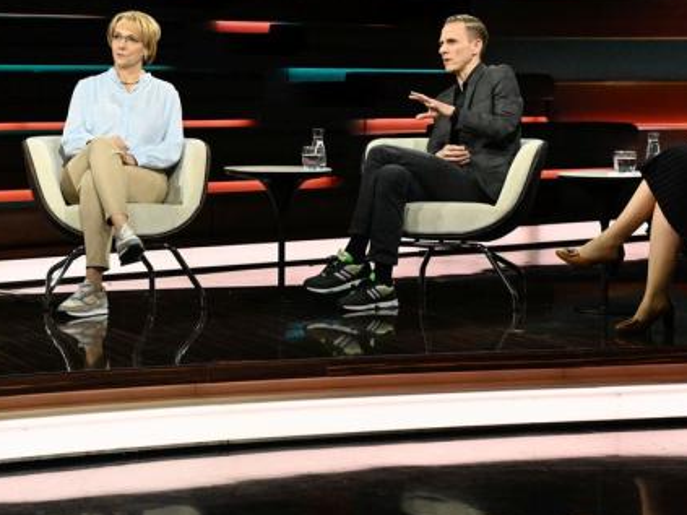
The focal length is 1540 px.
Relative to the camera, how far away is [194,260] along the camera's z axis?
7.16 m

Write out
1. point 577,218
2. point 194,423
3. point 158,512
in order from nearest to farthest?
1. point 158,512
2. point 194,423
3. point 577,218

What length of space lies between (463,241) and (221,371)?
1571mm

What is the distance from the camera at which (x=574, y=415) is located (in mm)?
4388

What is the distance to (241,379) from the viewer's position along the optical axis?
4083 millimetres

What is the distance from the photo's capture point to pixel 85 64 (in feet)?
25.8

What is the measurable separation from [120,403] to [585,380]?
4.41 ft

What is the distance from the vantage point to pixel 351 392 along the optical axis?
13.7ft

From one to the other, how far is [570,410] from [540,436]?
16 centimetres

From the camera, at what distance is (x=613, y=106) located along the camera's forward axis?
9.62m

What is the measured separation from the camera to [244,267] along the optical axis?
7.18 m

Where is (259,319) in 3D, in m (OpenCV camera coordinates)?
(-0.28, 0.21, 5.13)

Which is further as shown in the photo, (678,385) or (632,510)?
(678,385)

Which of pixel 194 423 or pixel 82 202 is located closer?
pixel 194 423

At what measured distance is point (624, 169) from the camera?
19.1 feet

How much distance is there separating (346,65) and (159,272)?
2382 millimetres

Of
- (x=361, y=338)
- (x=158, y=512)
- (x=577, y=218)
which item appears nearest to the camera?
(x=158, y=512)

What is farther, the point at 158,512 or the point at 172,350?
the point at 172,350

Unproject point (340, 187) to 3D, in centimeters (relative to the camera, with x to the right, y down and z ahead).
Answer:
(-2, -36, 797)

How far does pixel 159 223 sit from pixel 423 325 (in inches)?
37.3

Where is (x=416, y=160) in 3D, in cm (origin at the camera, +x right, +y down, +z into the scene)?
(25, -34, 539)

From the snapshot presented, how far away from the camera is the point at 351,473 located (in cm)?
377

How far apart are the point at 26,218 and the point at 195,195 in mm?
1989
